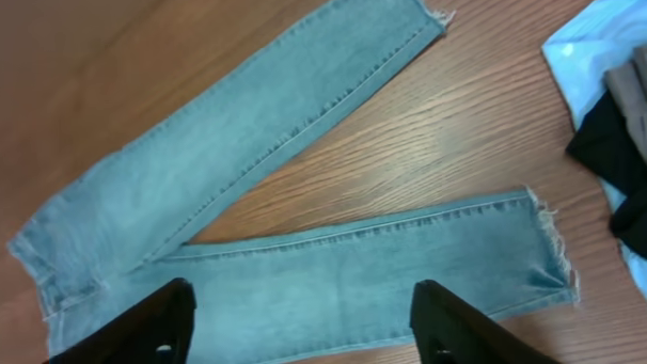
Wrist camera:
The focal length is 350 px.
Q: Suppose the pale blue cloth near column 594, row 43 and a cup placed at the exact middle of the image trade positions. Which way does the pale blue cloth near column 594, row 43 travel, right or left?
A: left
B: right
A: A
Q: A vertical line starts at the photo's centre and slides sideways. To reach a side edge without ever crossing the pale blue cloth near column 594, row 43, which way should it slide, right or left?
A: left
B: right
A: A
